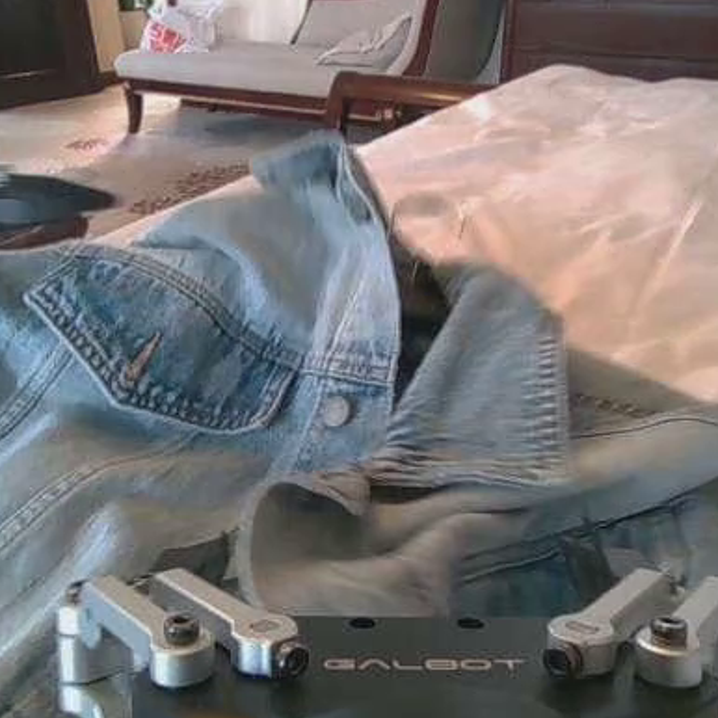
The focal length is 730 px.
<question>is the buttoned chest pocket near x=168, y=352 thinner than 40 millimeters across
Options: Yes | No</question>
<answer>No</answer>
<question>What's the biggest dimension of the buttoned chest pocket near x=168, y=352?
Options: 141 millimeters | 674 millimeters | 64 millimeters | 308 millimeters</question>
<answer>141 millimeters</answer>
